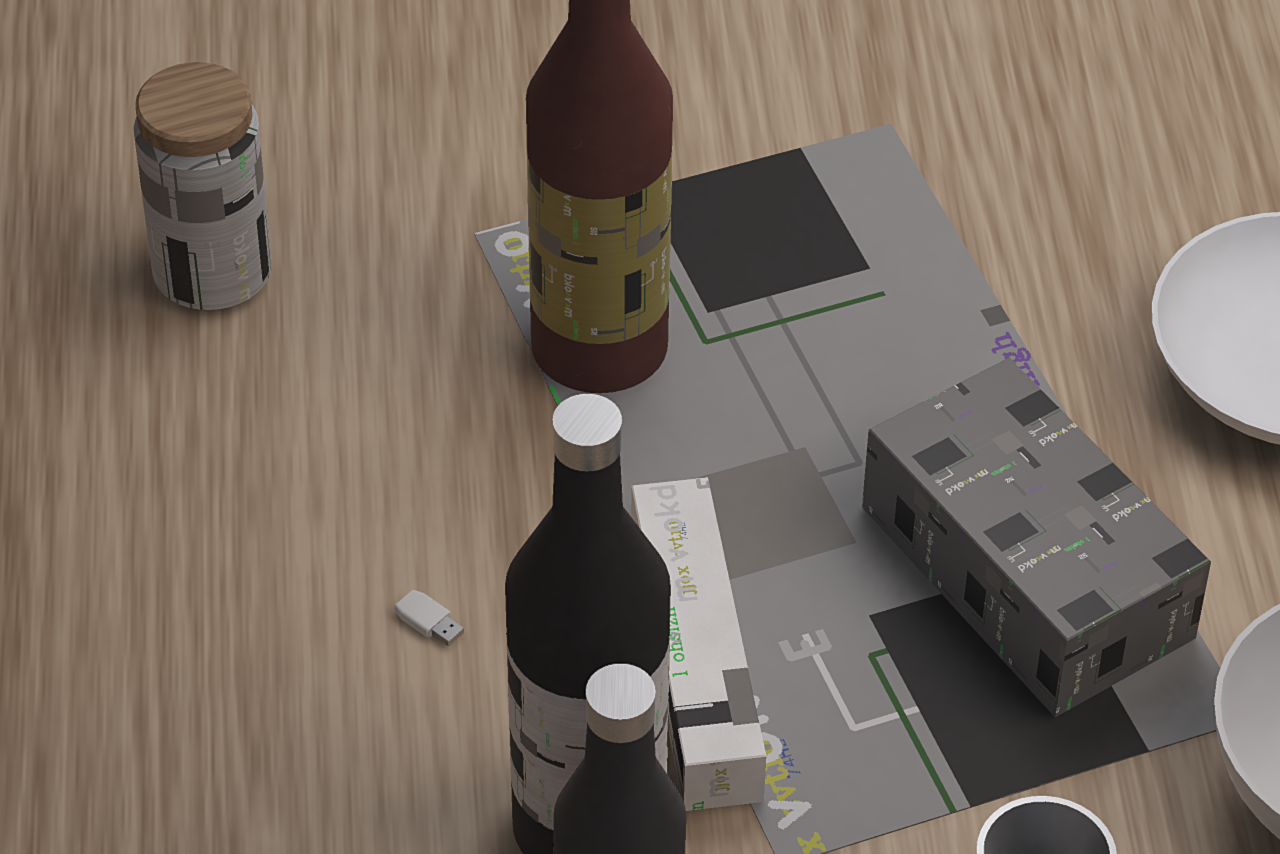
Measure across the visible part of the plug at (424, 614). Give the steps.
Real size ≈ 3.6 cm
Edges: (403, 599), (457, 638)
Apparent size = √((457 − 403)² + (638 − 599)²) = 67 px
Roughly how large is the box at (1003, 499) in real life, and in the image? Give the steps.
Real size ≈ 18.0 cm
Edges: (917, 405), (1153, 661)
Apparent size = √((1153 − 917)² + (661 − 405)²) = 348 px
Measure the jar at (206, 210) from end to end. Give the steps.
Real size ≈ 14.2 cm
Edges: (188, 63), (218, 308)
Apparent size = √((218 − 188)² + (308 − 63)²) = 247 px
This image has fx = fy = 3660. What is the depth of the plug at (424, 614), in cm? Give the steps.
Depth = focal length × real size ÷ apparent size = 3660 × 3.6 ÷ 67 = 196.7 cm
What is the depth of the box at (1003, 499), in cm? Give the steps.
Depth = focal length × real size ÷ apparent size = 3660 × 18.0 ÷ 348 = 189.3 cm
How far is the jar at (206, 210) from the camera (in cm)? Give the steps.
Depth = focal length × real size ÷ apparent size = 3660 × 14.2 ÷ 247 = 210.4 cm
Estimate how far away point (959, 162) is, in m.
2.125
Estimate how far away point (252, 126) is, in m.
1.971
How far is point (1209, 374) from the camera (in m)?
2.008
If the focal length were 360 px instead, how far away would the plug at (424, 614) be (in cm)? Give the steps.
Depth = focal length × real size ÷ apparent size = 360 × 3.6 ÷ 67 = 19.3 cm
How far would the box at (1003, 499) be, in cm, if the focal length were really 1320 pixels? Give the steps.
Depth = focal length × real size ÷ apparent size = 1320 × 18.0 ÷ 348 = 68.3 cm
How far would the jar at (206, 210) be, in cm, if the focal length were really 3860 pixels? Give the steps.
Depth = focal length × real size ÷ apparent size = 3860 × 14.2 ÷ 247 = 221.9 cm
